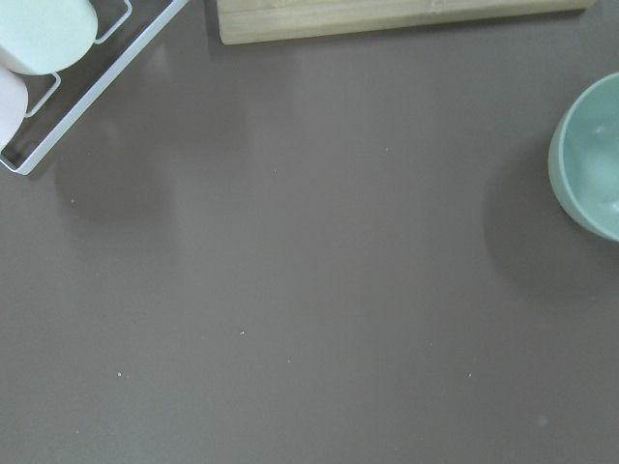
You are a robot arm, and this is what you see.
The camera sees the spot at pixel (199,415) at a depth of 37.8 cm.
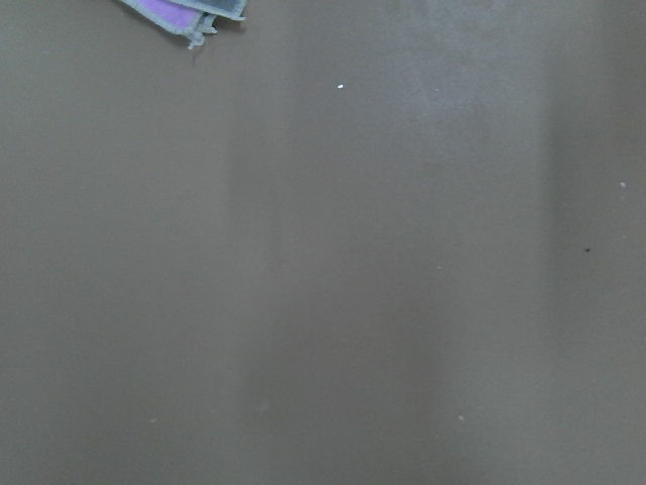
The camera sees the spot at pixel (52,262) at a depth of 33.8 cm.
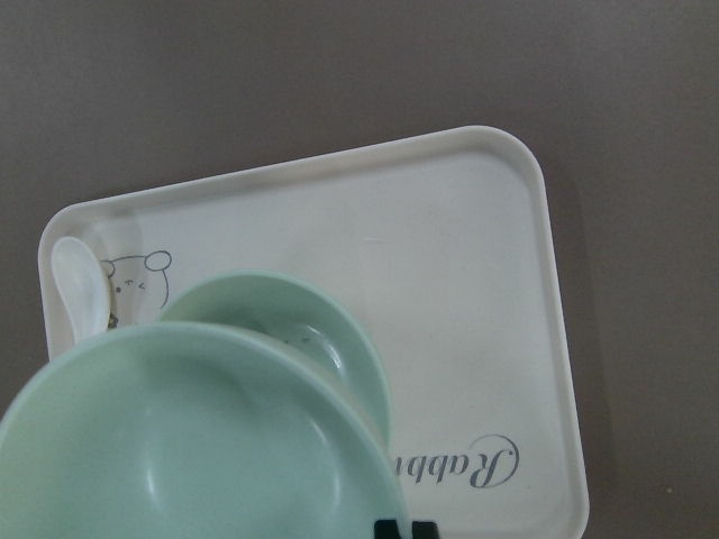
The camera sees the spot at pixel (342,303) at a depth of 28.8 cm.
